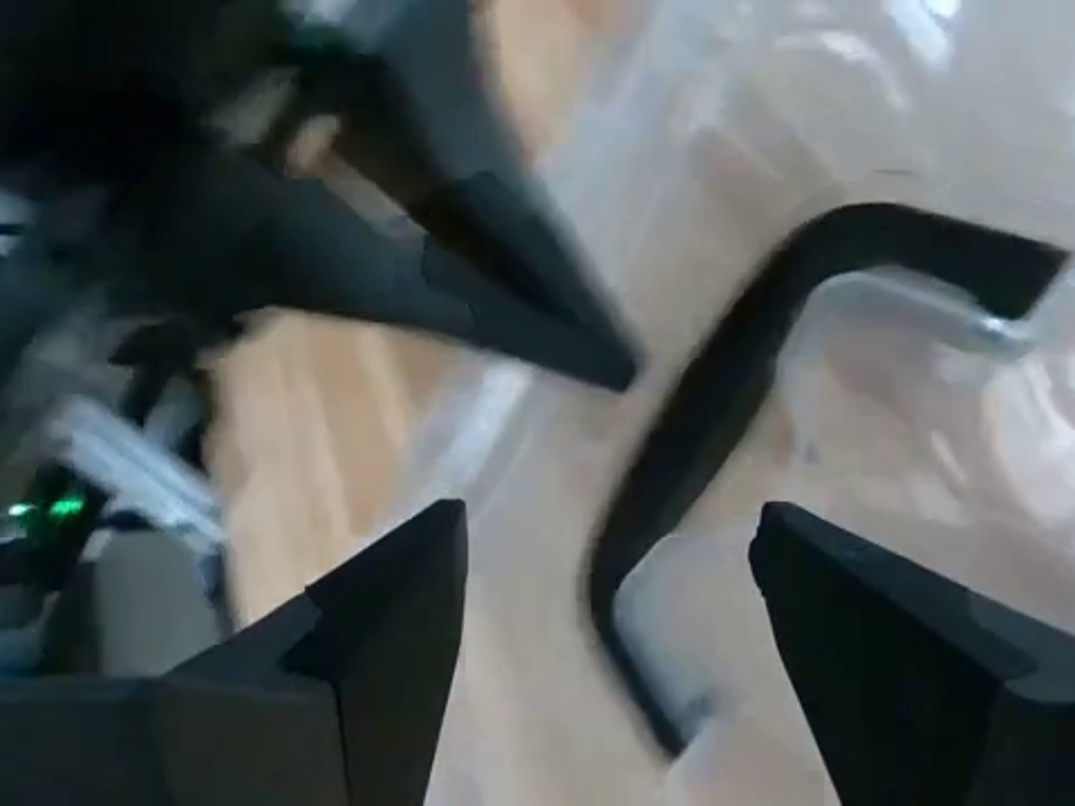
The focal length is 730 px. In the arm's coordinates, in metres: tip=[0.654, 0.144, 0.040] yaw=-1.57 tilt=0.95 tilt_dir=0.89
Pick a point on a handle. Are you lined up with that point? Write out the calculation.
Handle: pixel (762, 381)
Going straight down, the gripper lands at: (748, 530)
Gap right in the picture ~ 0.005 m
Gap up in the picture ~ 0.027 m
Picture right, in the arm's axes = (cos(yaw), sin(yaw)) = (cos(-1.57), sin(-1.57)) = (0.001, -1.000)
Picture up, in the arm's axes = (-sin(yaw), cos(yaw)) = (1.000, 0.001)
Move = gap right * picture right + gap up * picture up = 0.005 * (0.001, -1.000) + 0.027 * (1.000, 0.001) = (0.027, -0.005) m
New position = tip + move = (0.654, 0.144) + (0.027, -0.005) = (0.681, 0.139) m
Distance to move = sqrt(0.027**2 + (-0.005)**2) = 0.027 m
Lined up (within 0.02 m)? 0.027 >= 0.02, so no
